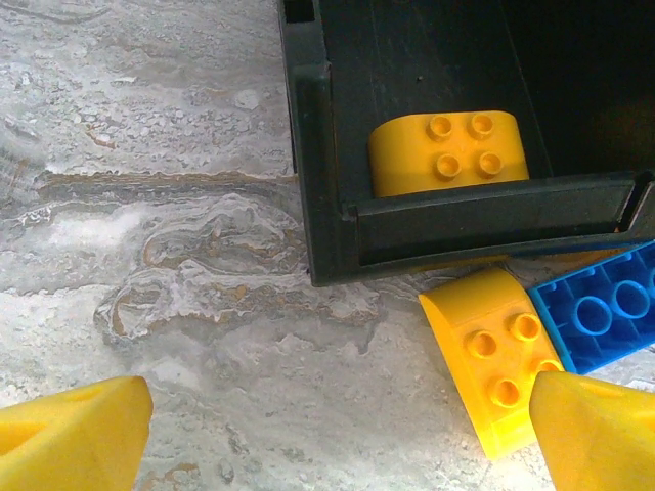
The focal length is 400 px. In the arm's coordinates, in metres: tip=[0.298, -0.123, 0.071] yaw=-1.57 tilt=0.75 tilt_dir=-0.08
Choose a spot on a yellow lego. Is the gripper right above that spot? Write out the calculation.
Yellow lego: at (486, 353)
Where the gripper would land: (325, 387)
Error right in the picture ≈ 0.052 m
Error up in the picture ≈ 0.012 m
Picture right, in the arm's axes = (cos(yaw), sin(yaw)) = (cos(-1.57), sin(-1.57)) = (0.001, -1.000)
Picture up, in the arm's axes = (-sin(yaw), cos(yaw)) = (1.000, 0.001)
Move = error right * picture right + error up * picture up = 0.052 * (0.001, -1.000) + 0.012 * (1.000, 0.001) = (0.012, -0.052) m
Target = tip + move = (0.298, -0.123) + (0.012, -0.052) = (0.310, -0.175) m
Length of the move = sqrt(0.012^2 + (-0.052)^2) = 0.053 m
Lined up (within 0.02 m)? 0.053 >= 0.02, so no
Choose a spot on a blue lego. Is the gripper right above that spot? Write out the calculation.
Blue lego: at (604, 312)
Where the gripper would land: (325, 387)
Error right in the picture ≈ 0.095 m
Error up in the picture ≈ 0.026 m
Picture right, in the arm's axes = (cos(yaw), sin(yaw)) = (cos(-1.57), sin(-1.57)) = (0.001, -1.000)
Picture up, in the arm's axes = (-sin(yaw), cos(yaw)) = (1.000, 0.001)
Move = error right * picture right + error up * picture up = 0.095 * (0.001, -1.000) + 0.026 * (1.000, 0.001) = (0.026, -0.095) m
Target = tip + move = (0.298, -0.123) + (0.026, -0.095) = (0.324, -0.218) m
Length of the move = sqrt(0.026^2 + (-0.095)^2) = 0.098 m
Lined up (within 0.02 m)? 0.098 >= 0.02, so no
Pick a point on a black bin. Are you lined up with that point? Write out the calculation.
Black bin: at (328, 205)
Where the gripper would land: (325, 387)
Error right in the picture ≈ -0.003 m
Error up in the picture ≈ 0.051 m
Picture right, in the arm's axes = (cos(yaw), sin(yaw)) = (cos(-1.57), sin(-1.57)) = (0.001, -1.000)
Picture up, in the arm's axes = (-sin(yaw), cos(yaw)) = (1.000, 0.001)
Move = error right * picture right + error up * picture up = -0.003 * (0.001, -1.000) + 0.051 * (1.000, 0.001) = (0.051, 0.003) m
Target = tip + move = (0.298, -0.123) + (0.051, 0.003) = (0.349, -0.120) m
Length of the move = sqrt(0.051^2 + 0.003^2) = 0.051 m
Lined up (within 0.02 m)? 0.051 >= 0.02, so no
